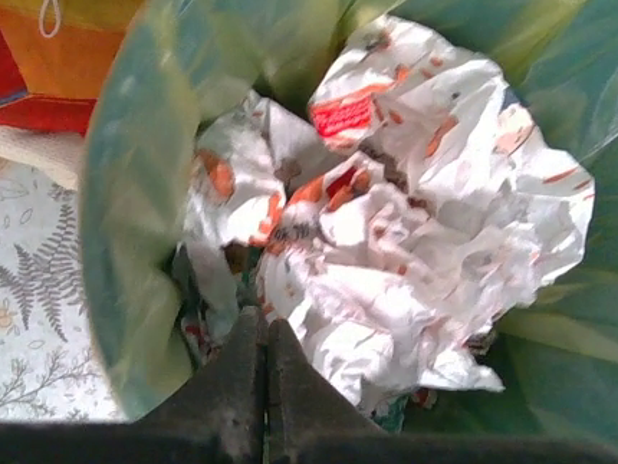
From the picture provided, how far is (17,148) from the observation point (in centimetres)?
35.6

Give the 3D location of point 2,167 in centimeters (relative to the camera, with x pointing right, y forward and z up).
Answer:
(-22.1, 39.1, 4.7)

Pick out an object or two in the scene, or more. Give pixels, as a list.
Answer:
- paper (417,201)

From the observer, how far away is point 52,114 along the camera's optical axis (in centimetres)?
35.8

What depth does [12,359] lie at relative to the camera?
37.5 cm

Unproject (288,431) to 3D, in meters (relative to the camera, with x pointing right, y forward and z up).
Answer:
(-0.003, 0.075, -0.027)

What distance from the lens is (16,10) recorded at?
0.36 meters

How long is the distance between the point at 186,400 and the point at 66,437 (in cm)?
5.5

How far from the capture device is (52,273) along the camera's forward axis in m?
0.40

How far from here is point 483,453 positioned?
0.115 ft

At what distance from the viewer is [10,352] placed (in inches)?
14.79

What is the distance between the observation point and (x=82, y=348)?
394 mm
